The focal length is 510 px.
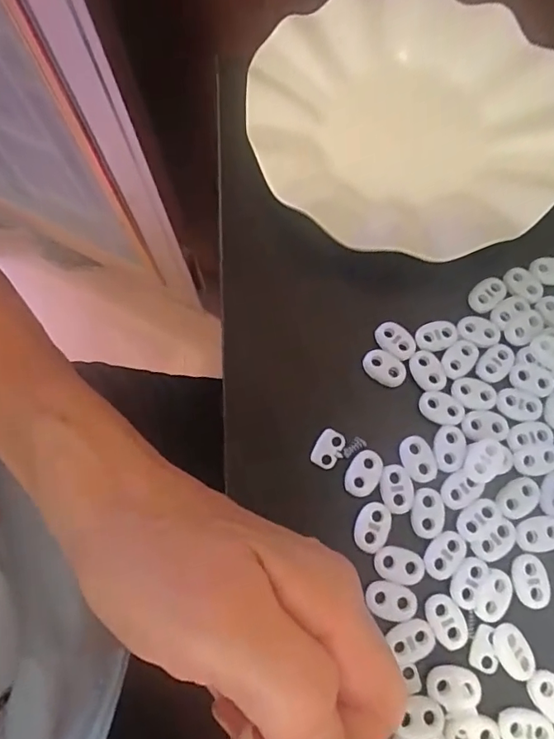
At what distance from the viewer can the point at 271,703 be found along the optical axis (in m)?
0.13

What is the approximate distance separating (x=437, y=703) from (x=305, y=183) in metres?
0.26

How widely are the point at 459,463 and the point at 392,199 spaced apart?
0.15 m

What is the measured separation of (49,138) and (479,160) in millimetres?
624

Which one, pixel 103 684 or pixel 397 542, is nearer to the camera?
pixel 397 542

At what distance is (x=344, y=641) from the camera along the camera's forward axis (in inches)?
5.37

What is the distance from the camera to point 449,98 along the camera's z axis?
0.32 m

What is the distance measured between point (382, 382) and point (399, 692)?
0.14 metres

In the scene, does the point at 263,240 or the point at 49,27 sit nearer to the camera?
the point at 263,240

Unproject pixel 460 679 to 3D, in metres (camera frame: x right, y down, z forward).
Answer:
(0.079, 0.132, 0.216)

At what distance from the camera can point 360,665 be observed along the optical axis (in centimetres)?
13.7

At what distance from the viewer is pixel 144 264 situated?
0.94m

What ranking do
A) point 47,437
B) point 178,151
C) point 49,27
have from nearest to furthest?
1. point 47,437
2. point 49,27
3. point 178,151

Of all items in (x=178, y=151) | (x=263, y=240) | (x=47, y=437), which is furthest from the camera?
(x=178, y=151)

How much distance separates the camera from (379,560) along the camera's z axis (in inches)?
9.12

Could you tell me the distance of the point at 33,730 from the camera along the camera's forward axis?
0.866 ft

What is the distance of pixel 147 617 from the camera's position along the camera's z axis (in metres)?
0.13

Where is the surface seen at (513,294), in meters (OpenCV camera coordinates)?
(0.128, -0.041, 0.270)

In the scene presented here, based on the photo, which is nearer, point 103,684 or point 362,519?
point 362,519

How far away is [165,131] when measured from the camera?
0.65m

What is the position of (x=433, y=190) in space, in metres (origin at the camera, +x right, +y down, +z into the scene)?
(0.092, -0.105, 0.293)

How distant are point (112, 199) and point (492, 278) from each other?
2.097 feet

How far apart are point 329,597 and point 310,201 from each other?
20.5cm
